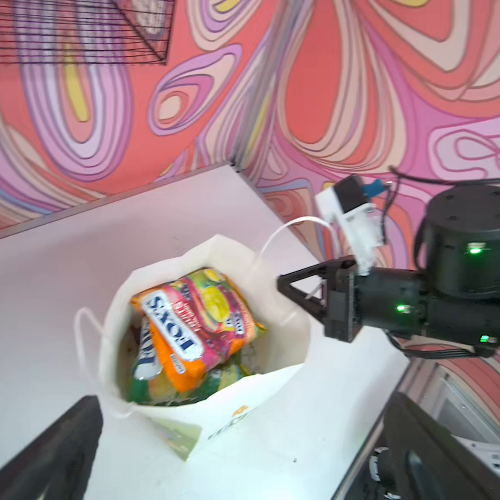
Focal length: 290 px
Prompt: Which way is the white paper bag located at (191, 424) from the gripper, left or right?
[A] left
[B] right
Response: A

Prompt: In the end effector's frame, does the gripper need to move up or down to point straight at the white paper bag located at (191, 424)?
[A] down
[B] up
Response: A

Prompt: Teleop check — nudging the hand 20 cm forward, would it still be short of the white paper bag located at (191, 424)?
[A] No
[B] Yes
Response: A

